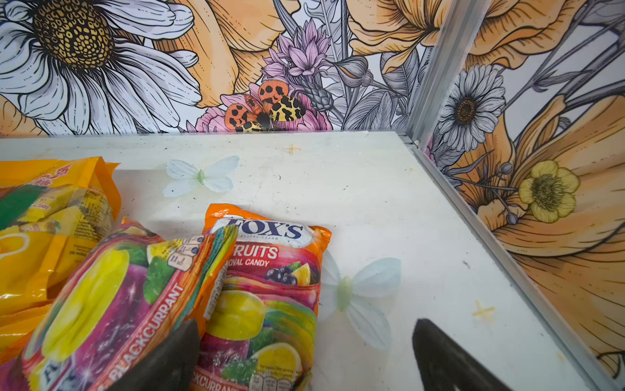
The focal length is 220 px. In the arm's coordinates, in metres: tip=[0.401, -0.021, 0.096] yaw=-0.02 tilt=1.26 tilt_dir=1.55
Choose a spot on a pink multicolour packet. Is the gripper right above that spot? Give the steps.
Pink multicolour packet: pixel (257, 348)
Going straight down, the gripper lands at: (302, 366)
Error right in the image ≈ -0.028 m
Error up in the image ≈ 0.008 m
Image right, in the arm's axes = (cos(yaw), sin(yaw)) = (cos(-0.02), sin(-0.02)) = (1.000, -0.020)
Image up, in the arm's axes = (-sin(yaw), cos(yaw)) = (0.020, 1.000)
Move = error right × image right + error up × image up = -0.028 × (1.000, -0.020) + 0.008 × (0.020, 1.000) = (-0.028, 0.009) m
Goal = tip + move = (0.401, -0.021) + (-0.028, 0.009) = (0.373, -0.012) m
Distance to move = √((-0.028)² + 0.009²) = 0.029 m
Lined up (within 0.02 m)? 0.029 ≥ 0.02, so no
